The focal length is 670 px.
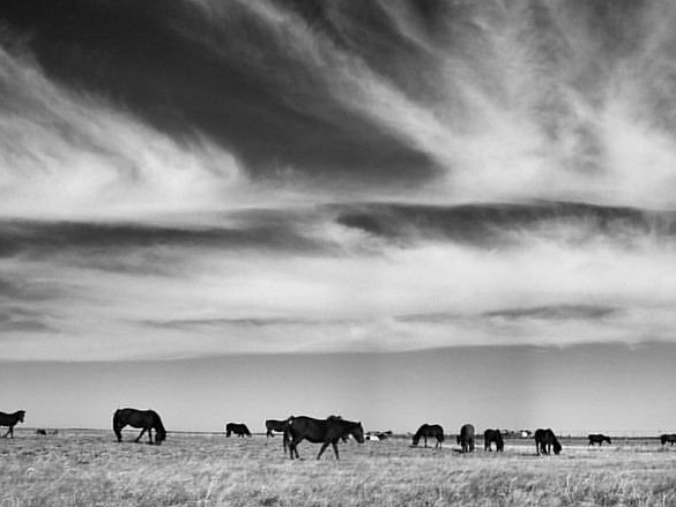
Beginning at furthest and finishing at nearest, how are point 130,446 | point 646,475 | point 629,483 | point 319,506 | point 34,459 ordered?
point 130,446
point 34,459
point 646,475
point 629,483
point 319,506

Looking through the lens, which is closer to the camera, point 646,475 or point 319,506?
point 319,506

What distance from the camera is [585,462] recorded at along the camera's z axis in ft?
108

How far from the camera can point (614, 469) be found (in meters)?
26.3

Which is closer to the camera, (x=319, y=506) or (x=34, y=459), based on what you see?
(x=319, y=506)

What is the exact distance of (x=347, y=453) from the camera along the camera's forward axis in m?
39.6

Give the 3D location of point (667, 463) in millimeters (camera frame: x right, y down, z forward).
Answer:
(16484, 10538, 32160)

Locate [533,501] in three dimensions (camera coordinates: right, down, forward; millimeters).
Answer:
(4791, 6100, 15967)

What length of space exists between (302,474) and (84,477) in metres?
7.06

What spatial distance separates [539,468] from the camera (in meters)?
27.3

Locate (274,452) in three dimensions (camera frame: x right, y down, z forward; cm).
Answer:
(-363, 1149, 3871)

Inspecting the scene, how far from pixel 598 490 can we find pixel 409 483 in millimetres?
5538

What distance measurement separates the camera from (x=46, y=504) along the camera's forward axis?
15.5 metres

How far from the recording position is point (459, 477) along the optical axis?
2135 cm

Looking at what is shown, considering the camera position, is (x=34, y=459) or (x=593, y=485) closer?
(x=593, y=485)

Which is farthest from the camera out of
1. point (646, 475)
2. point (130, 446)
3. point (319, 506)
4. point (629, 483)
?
point (130, 446)

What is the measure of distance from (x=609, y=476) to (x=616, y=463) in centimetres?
1210

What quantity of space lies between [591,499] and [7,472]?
18.5 metres

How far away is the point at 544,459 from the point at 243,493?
87.6 ft

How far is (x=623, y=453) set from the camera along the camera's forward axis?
167ft

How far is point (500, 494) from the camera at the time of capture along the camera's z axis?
17.3 metres

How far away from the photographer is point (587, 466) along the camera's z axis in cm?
2937

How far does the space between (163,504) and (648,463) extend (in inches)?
1027
